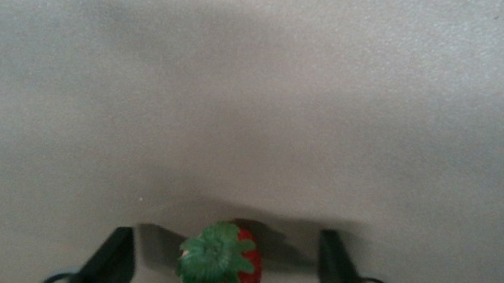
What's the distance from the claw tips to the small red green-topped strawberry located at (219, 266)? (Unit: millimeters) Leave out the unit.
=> 38
